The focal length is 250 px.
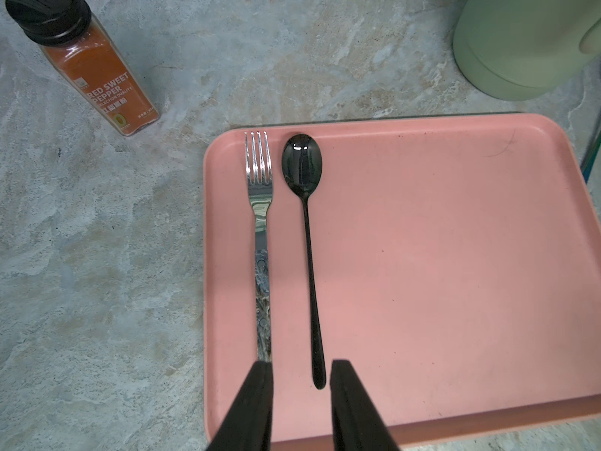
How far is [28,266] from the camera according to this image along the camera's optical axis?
221 millimetres

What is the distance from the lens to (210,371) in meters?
0.203

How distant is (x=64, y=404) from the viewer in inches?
7.77

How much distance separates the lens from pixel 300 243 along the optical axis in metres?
0.235

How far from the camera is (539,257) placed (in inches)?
9.54

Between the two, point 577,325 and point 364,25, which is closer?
point 577,325

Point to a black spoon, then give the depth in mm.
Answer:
(303,164), 238 mm

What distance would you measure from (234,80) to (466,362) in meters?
0.344

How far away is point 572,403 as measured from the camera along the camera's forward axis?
21.1 cm

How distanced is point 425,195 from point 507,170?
0.097 metres

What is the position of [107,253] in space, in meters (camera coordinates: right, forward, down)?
(-0.173, 0.227, 0.024)

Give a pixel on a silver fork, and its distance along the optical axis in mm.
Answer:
(259, 195), 242 mm

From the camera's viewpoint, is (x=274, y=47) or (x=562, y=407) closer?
(x=562, y=407)

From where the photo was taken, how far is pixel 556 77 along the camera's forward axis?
0.255 m

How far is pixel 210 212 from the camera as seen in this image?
0.238 metres

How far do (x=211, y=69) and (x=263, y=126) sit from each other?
3.53 inches

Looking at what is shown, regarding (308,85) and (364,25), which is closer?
(308,85)

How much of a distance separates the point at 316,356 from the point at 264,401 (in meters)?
0.149

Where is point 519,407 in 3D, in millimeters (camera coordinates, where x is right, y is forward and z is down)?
(184, 209, 143)
